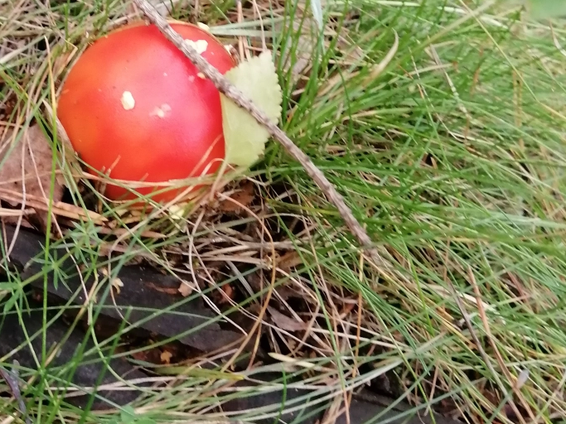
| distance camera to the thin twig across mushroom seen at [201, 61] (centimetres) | 38.2 |
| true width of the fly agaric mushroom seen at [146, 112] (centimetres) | 6.9 |
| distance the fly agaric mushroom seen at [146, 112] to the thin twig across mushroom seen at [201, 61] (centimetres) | 3.0 |
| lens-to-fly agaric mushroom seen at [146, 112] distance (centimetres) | 37.5 |
